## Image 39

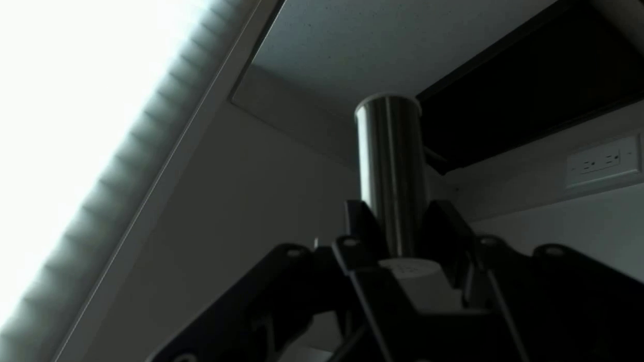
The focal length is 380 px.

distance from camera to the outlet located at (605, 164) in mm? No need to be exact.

675

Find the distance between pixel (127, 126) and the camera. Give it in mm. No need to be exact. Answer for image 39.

757

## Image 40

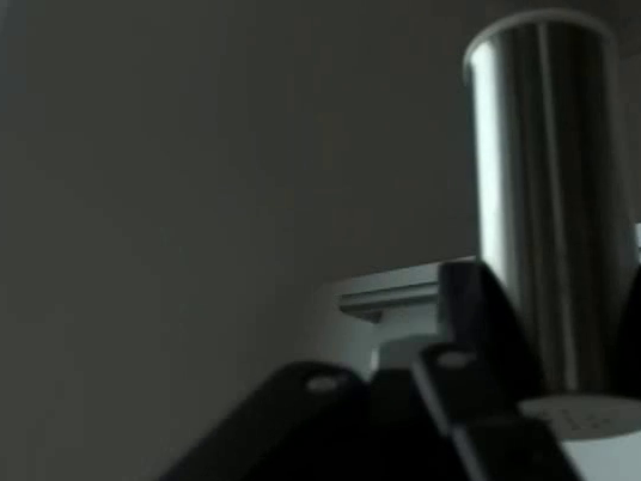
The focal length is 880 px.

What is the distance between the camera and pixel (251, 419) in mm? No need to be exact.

113

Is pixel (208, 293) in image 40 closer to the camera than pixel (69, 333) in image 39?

No

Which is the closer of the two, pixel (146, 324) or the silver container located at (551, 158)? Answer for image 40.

silver container located at (551, 158)

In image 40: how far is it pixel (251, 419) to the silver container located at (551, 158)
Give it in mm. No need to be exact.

80

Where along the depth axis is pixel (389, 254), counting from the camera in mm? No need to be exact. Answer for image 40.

880

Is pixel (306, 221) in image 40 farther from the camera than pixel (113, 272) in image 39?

Yes

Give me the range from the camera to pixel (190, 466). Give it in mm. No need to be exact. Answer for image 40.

105

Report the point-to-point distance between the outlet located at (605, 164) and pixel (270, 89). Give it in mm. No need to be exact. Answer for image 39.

659

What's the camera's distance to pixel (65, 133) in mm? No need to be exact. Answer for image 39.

705

